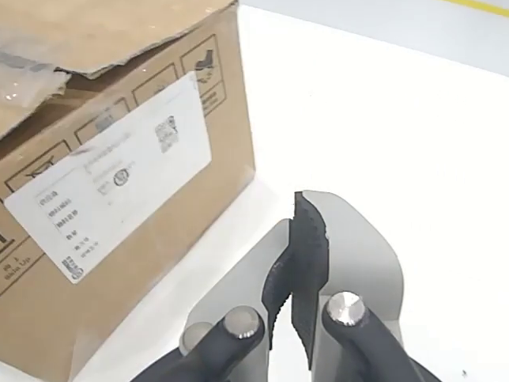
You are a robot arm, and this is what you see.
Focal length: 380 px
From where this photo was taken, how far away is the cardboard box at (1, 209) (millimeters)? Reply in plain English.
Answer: The z-distance from the camera to the cardboard box at (1, 209) is 172 millimeters.
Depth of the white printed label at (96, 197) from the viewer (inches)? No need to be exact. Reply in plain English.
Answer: The depth of the white printed label at (96, 197) is 9 inches.
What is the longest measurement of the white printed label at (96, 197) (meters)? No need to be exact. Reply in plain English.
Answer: Lengthwise, the white printed label at (96, 197) comes in at around 0.13 meters.
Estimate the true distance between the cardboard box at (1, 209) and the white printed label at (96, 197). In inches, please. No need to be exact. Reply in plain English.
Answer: The segment joining the cardboard box at (1, 209) and the white printed label at (96, 197) has a length of 2 inches.
